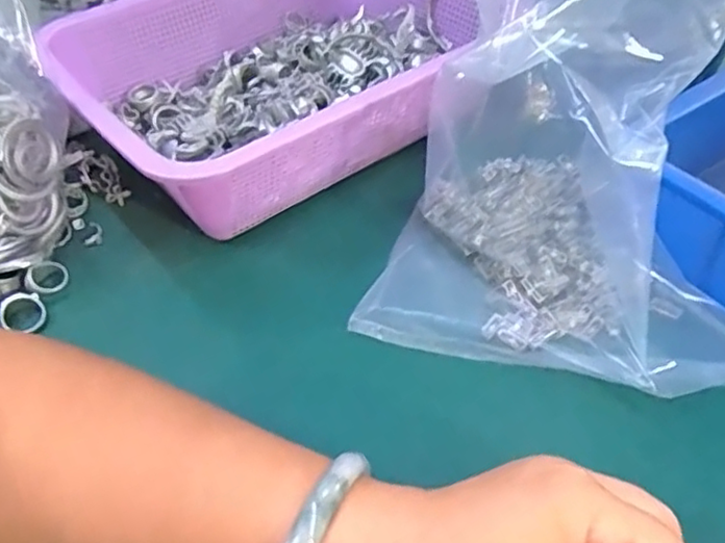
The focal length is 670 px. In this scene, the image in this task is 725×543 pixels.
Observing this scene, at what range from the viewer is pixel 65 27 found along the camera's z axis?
437 mm

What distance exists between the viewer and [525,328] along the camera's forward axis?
359 mm

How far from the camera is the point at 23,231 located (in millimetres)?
374

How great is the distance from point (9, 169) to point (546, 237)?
297mm

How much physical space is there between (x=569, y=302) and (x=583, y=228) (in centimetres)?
4.4

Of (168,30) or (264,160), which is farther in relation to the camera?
(168,30)

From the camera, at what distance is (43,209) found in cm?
38.2

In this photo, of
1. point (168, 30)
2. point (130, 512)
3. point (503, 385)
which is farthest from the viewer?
point (168, 30)

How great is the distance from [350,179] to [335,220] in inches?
1.76

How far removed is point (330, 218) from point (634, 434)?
212mm

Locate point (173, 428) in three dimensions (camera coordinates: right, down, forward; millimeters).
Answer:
(-71, 58, 250)

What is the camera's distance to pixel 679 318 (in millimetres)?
361

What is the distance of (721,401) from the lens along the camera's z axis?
32.7 cm

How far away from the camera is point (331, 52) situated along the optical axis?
477 millimetres

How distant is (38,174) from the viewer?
36.8 centimetres

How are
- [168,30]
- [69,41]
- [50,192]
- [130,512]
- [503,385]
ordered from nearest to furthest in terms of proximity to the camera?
[130,512] < [503,385] < [50,192] < [69,41] < [168,30]

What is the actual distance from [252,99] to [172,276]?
0.147 metres

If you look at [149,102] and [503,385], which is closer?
[503,385]

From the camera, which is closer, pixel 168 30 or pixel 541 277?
pixel 541 277

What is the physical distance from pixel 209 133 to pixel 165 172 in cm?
10.8

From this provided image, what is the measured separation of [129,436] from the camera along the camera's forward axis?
244 mm

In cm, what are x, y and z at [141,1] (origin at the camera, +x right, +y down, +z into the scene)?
(-16.1, -19.6, 47.3)

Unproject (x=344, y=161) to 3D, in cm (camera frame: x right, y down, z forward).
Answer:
(-1.2, -7.1, 43.0)
